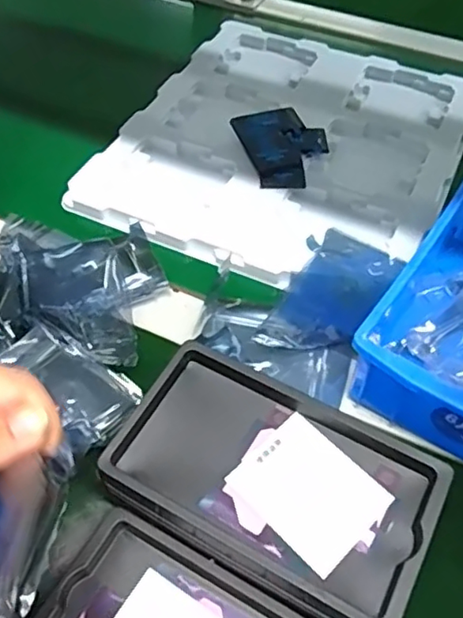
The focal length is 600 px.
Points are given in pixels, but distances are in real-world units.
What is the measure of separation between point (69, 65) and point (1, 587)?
553mm

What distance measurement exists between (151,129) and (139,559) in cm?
37.7

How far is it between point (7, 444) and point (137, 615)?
0.131 meters

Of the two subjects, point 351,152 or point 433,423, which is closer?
point 433,423

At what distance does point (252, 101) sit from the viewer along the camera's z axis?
0.580 meters

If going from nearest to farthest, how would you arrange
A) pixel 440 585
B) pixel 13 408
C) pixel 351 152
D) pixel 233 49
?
pixel 13 408 → pixel 440 585 → pixel 351 152 → pixel 233 49

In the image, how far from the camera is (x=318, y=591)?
27.0 cm

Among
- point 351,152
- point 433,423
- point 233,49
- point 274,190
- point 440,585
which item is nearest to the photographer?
point 440,585

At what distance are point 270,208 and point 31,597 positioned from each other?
1.073 ft

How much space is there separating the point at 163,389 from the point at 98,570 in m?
0.100

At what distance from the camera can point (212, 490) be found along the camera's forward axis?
30.7cm

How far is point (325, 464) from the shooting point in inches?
12.53

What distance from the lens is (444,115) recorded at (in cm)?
56.4

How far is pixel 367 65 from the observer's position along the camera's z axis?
0.628 meters

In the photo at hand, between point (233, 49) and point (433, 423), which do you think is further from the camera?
point (233, 49)

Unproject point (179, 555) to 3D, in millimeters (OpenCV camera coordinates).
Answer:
(-27, 128, 309)

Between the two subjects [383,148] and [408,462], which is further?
[383,148]

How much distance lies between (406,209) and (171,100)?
246mm

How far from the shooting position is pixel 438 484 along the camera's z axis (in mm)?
299

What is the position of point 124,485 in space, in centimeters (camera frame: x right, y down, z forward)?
(-5.4, 8.9, 29.8)

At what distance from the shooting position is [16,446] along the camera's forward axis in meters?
0.226

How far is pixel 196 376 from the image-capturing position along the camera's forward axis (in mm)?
353

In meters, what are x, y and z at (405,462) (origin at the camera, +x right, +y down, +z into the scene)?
(0.091, 0.081, 0.315)
